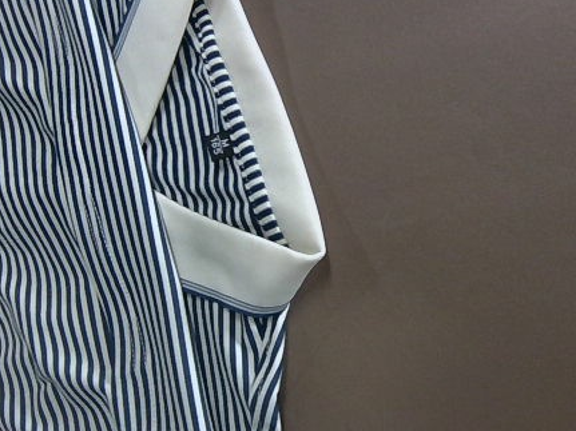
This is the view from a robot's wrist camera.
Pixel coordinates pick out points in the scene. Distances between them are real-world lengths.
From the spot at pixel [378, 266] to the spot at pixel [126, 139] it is 0.143 m.
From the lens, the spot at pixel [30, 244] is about 0.356 m away.
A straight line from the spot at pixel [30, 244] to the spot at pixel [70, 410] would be 0.093 m long.
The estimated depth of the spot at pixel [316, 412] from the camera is 0.307 m.
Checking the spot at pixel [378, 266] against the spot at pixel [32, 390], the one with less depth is the spot at pixel [378, 266].
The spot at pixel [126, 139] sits 0.322 m from the camera.
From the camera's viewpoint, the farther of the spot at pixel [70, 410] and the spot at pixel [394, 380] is the spot at pixel [70, 410].
